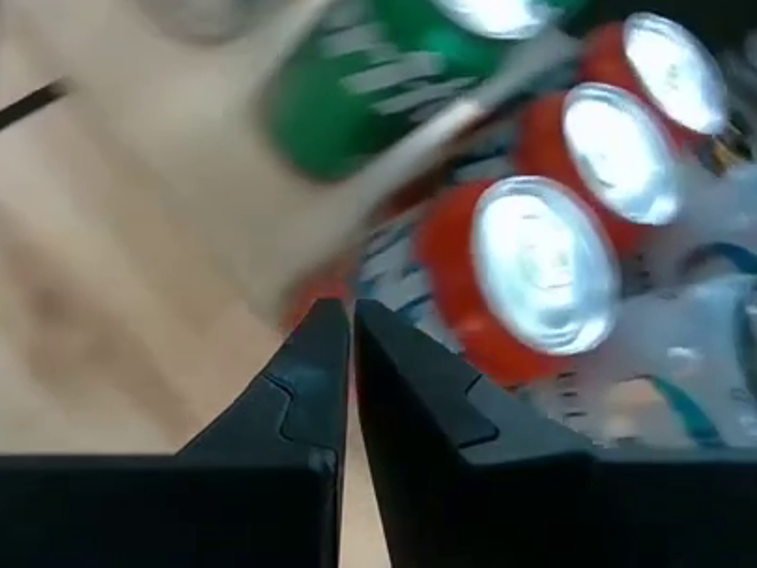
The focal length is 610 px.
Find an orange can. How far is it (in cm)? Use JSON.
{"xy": [514, 256], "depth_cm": 17.4}
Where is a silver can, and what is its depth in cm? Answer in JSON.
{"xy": [722, 370], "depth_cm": 15.6}
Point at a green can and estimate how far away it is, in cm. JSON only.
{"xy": [414, 38], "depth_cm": 20.4}
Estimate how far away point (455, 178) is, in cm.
24.4
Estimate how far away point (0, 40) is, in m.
0.40
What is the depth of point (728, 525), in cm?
3.6
